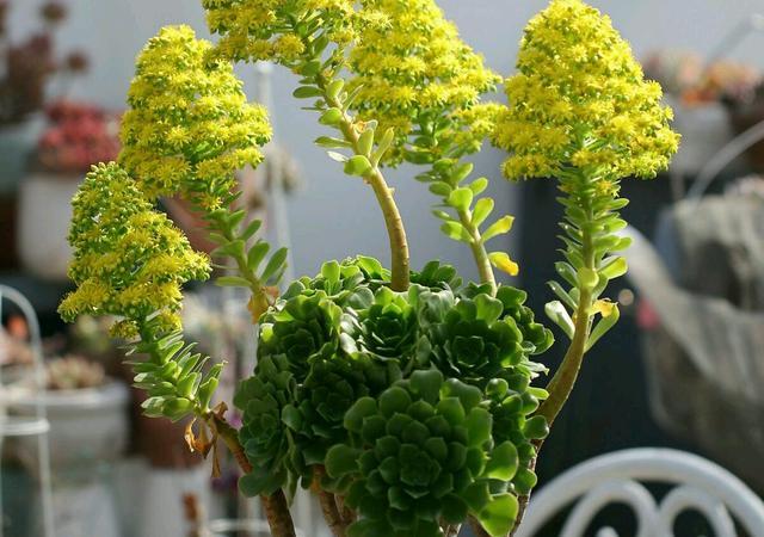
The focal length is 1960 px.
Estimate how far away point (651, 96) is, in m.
1.270
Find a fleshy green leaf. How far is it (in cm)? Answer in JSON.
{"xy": [603, 327], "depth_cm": 129.9}
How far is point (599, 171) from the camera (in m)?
1.264
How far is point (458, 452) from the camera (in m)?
1.174
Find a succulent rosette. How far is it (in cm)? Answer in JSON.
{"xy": [266, 426], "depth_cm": 123.9}
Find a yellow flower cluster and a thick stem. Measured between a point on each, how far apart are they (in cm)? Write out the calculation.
Yellow flower cluster: pixel (189, 122), depth ~ 126.0 cm
Thick stem: pixel (570, 357), depth ~ 129.6 cm
Difference across the image ~ 29.1 cm
Depth difference = 129.6 - 126.0 = 3.6 cm
Total distance = sqrt(difference across the image**2 + depth difference**2) = sqrt(29.1**2 + 3.6**2) = 29.3 cm
